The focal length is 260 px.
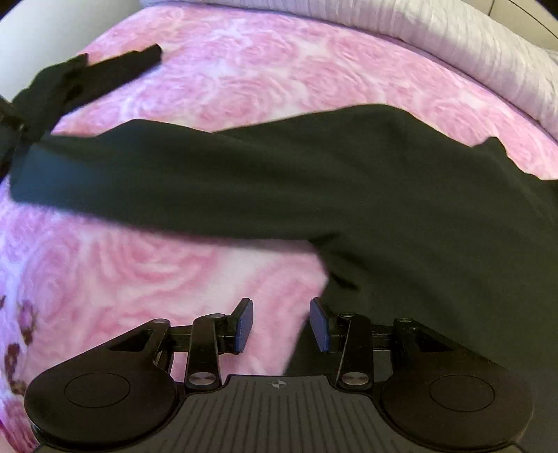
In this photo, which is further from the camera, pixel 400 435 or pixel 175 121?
pixel 175 121

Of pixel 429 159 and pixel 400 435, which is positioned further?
pixel 429 159

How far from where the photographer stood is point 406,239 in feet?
0.50

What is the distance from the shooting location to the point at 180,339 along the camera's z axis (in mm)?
79

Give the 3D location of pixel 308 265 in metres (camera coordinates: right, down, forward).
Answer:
(0.022, 0.016, 0.164)

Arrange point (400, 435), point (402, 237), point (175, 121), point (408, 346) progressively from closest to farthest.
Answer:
point (400, 435) → point (408, 346) → point (402, 237) → point (175, 121)

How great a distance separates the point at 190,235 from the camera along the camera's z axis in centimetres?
16.8

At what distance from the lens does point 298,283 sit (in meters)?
0.17

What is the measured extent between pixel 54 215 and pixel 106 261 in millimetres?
97

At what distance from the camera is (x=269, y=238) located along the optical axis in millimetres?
169

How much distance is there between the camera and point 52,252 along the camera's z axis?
0.580 ft

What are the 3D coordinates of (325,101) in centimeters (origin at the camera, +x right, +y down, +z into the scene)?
(5.5, -14.7, 24.6)

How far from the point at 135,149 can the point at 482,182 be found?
1.002 feet

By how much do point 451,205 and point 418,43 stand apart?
1.120 feet

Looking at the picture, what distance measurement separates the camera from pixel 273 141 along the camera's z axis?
8.15 inches

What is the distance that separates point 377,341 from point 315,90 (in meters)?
0.27

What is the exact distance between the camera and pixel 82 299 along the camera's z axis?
15.9cm

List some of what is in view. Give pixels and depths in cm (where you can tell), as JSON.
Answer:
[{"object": "cloth", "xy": [52, 90]}, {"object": "black garment", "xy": [313, 180], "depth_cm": 18.4}, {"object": "pink rose-patterned bedcover", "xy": [226, 69], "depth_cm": 28.1}]
